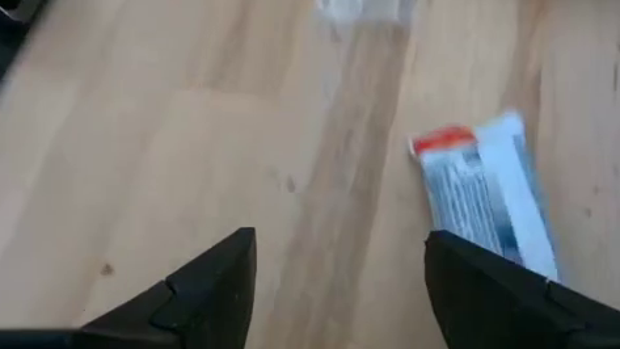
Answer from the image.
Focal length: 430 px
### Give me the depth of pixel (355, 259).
5.6 in

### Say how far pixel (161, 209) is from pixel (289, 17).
3.9 in

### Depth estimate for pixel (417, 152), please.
5.8 in

